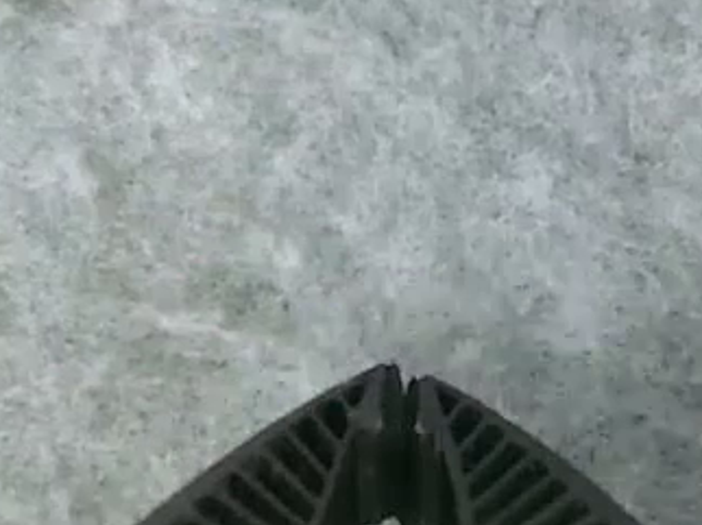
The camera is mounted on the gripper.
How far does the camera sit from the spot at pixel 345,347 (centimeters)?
Approx. 13.7 centimeters
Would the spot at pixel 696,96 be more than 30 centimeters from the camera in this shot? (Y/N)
N
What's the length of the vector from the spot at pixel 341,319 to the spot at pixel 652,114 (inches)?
Approx. 2.1 inches
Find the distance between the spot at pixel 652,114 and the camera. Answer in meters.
Approx. 0.137 meters
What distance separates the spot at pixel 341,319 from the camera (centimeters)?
Approx. 13.8 centimeters
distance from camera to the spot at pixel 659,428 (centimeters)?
Approx. 13.4 centimeters
